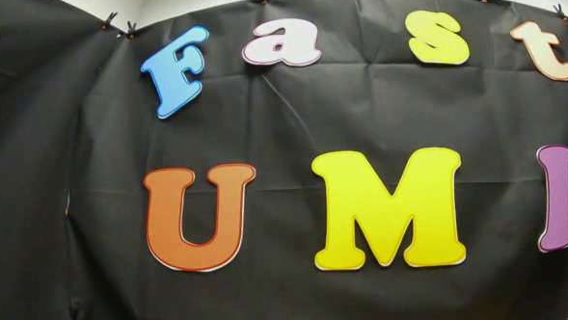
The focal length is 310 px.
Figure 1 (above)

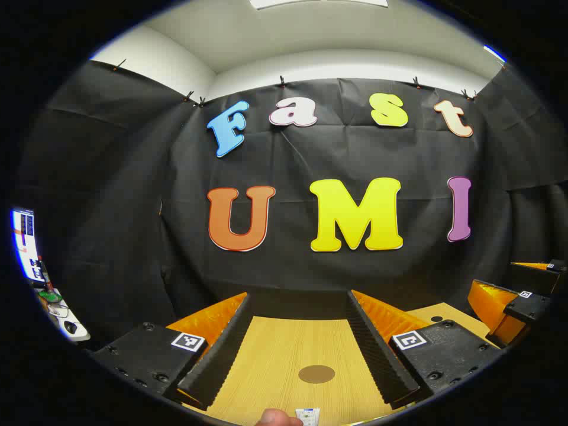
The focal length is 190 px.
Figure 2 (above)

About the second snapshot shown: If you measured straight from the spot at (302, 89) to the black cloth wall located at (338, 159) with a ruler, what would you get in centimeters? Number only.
56.7

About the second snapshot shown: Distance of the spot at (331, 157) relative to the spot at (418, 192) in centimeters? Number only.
39.5

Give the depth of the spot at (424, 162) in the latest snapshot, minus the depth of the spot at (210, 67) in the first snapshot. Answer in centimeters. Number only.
-30.3

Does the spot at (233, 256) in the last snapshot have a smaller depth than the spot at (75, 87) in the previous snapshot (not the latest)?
Yes.

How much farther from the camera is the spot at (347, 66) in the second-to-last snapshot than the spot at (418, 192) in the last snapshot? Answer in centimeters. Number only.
23.3

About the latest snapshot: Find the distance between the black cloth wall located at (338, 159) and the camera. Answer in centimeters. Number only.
70.7

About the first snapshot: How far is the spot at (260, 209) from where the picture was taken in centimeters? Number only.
69.3

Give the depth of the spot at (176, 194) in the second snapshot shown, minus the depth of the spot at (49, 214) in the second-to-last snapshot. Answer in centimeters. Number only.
12.8

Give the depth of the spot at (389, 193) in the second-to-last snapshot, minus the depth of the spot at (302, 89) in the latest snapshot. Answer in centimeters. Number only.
-17.0

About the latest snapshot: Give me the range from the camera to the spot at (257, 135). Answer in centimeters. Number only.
82.2

